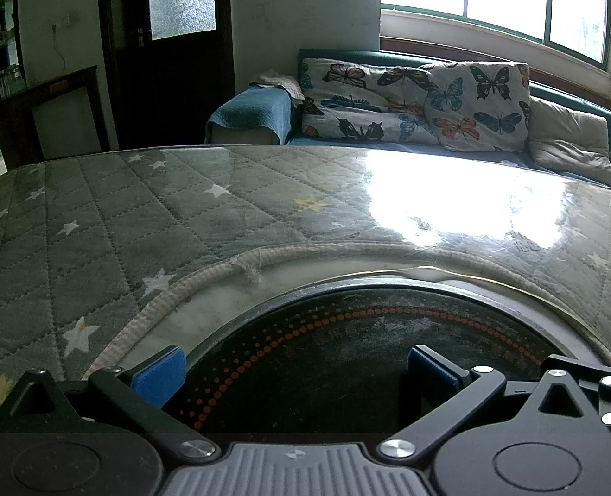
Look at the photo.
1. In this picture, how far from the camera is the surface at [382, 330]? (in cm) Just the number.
17.2
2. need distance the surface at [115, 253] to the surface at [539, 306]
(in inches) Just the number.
11.4
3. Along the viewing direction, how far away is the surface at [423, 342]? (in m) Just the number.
0.166
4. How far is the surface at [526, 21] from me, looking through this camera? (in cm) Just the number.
176.5
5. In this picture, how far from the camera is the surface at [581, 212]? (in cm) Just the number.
28.2
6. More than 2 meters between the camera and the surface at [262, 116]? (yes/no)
No
